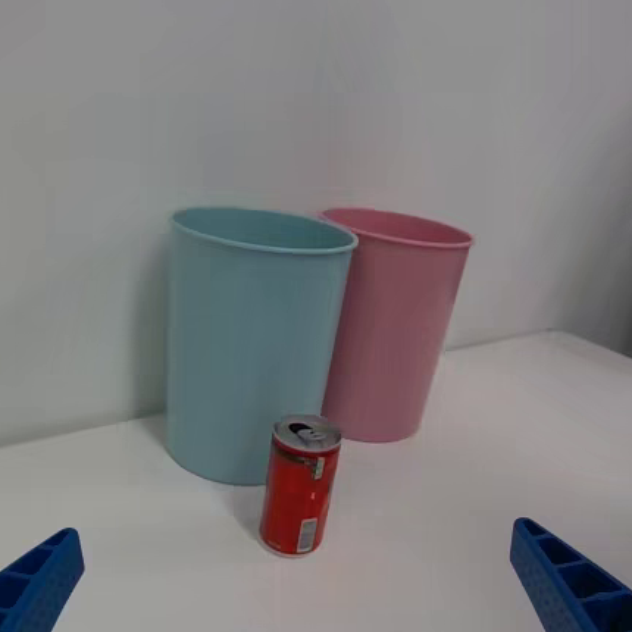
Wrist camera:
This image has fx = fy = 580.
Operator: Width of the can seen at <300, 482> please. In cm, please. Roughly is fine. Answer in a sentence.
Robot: To fit around the can seen at <300, 482>, the fingers should spread 5 cm.
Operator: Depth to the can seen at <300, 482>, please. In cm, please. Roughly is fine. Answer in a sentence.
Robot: The can seen at <300, 482> is at a depth of 41 cm.
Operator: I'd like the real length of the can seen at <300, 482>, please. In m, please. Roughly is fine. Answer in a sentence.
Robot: In the real world, the longest dimension of the can seen at <300, 482> is about 0.11 m.
